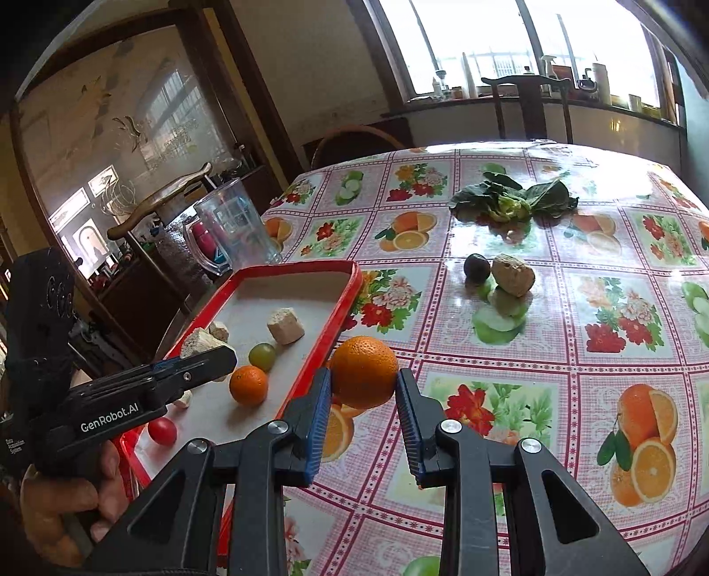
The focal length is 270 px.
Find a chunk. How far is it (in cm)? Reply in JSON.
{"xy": [284, 324], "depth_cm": 24.7}
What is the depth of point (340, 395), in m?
0.121
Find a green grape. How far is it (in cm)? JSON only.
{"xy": [262, 356], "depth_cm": 23.7}
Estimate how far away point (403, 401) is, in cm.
9.9
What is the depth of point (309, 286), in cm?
31.6
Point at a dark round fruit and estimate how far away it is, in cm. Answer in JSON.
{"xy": [476, 266], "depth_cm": 23.5}
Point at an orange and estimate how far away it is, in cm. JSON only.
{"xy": [363, 367], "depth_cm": 11.7}
